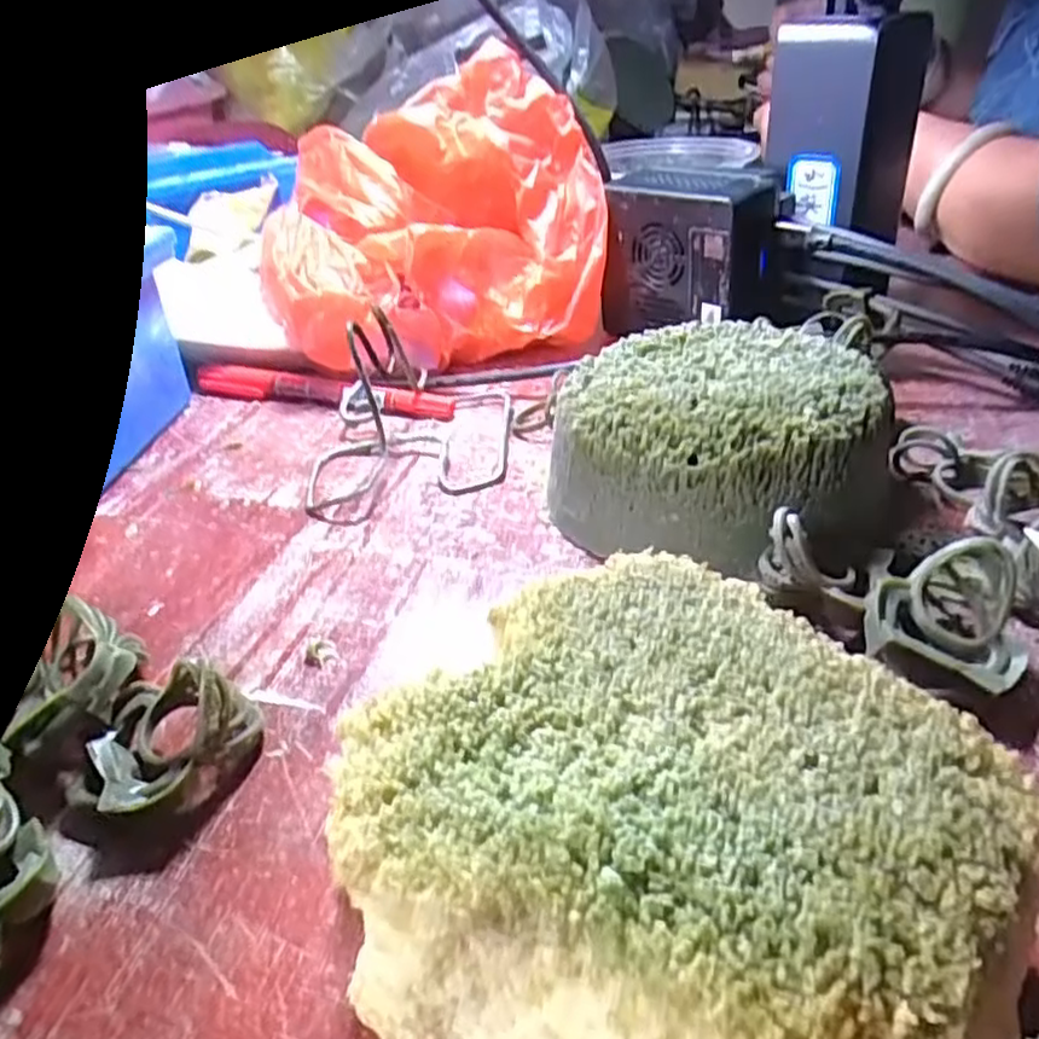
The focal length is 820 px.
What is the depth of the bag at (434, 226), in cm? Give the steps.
Endpoints: (262, 230), (606, 230)
Real size: about 16.8 cm
Size in pixels = 606 - 262 = 344 px
Depth = focal length * real size / size in pixels = 820 * 16.8 / 344 = 40.0 cm
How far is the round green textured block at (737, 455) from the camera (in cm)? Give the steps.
Endpoints: (551, 440), (894, 440)
Real size: about 11.2 cm
Size in pixels = 894 - 551 = 343 px
Depth = focal length * real size / size in pixels = 820 * 11.2 / 343 = 26.8 cm
